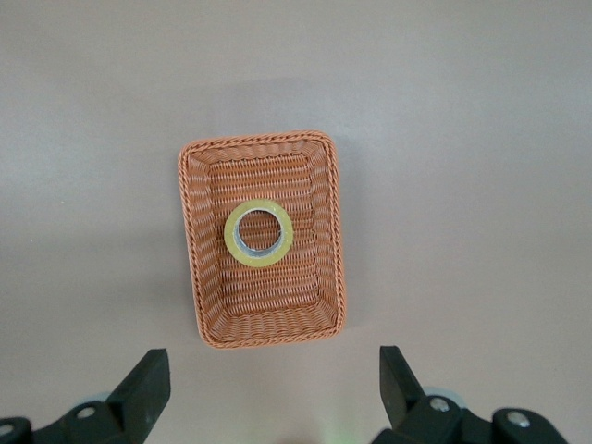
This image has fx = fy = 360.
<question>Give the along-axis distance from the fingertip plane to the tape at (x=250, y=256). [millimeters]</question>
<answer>Around 418 mm forward.</answer>
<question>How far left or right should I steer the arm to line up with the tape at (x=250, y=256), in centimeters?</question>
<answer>Just about 6.3 cm left.</answer>
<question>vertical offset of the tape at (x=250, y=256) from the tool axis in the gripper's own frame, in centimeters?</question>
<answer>You'd move 4.3 cm down.</answer>
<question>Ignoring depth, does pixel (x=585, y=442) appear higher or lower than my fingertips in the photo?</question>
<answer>In the photo, pixel (x=585, y=442) appears lower than the fingertips.</answer>
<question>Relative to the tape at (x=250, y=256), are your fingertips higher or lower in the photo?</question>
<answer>In the photo, the fingertips appear lower than the tape at (x=250, y=256).</answer>
